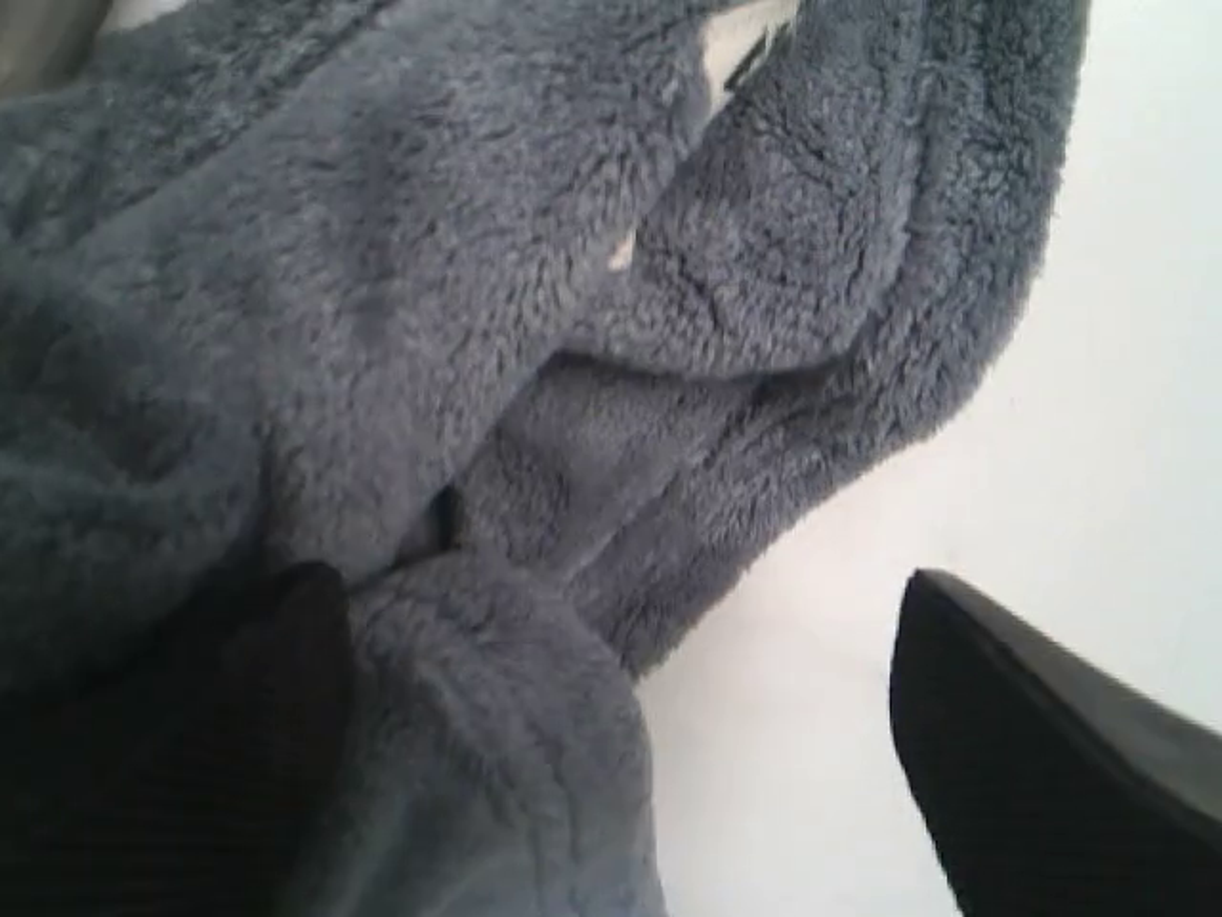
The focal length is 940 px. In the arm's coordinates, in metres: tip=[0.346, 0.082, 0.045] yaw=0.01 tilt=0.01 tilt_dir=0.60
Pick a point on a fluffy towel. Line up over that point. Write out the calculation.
Fluffy towel: pixel (503, 310)
Where the gripper would land: (613, 544)
Error right in the image ≈ -0.017 m
Error up in the image ≈ 0.043 m
Image right, in the arm's axes = (cos(yaw), sin(yaw)) = (cos(0.01), sin(0.01)) = (1.000, 0.010)
Image up, in the arm's axes = (-sin(yaw), cos(yaw)) = (-0.010, 1.000)
Move = error right × image right + error up × image up = -0.017 × (1.000, 0.010) + 0.043 × (-0.010, 1.000) = (-0.017, 0.043) m
Goal = tip + move = (0.346, 0.082) + (-0.017, 0.043) = (0.329, 0.125) m
Length of the move = √((-0.017)² + 0.043²) = 0.046 m
Lined up already (within 0.02 m)? 0.046 ≥ 0.02, so no
